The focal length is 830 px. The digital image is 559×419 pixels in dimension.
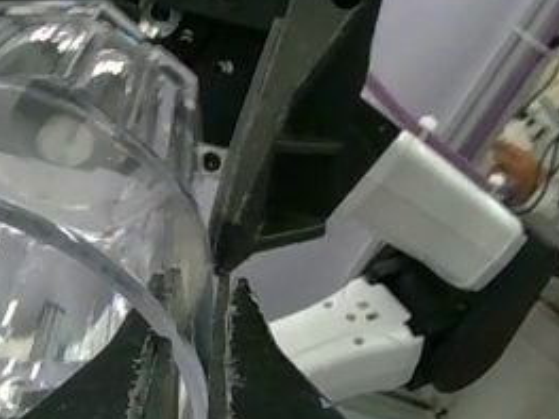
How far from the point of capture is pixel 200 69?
0.776 feet

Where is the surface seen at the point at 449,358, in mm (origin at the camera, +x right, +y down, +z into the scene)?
(108, 95, 536)

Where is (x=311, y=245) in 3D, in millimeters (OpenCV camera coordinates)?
(29, 33, 773)

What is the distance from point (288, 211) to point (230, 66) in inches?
1.84

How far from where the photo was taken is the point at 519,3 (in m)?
0.703

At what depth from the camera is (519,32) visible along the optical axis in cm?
69.5

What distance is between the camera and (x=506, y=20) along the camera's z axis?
2.325 feet

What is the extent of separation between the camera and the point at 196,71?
0.237 m

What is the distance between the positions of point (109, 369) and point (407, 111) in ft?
2.150

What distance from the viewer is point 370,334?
0.522 meters

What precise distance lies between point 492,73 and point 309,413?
2.179ft

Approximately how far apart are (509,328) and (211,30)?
365 mm

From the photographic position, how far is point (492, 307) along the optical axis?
0.523 metres

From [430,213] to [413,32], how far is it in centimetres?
29.4

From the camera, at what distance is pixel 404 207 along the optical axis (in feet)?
1.434

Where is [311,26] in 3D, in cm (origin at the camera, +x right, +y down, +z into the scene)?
(0.7, -4.2, 19.2)

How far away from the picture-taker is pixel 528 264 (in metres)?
0.516
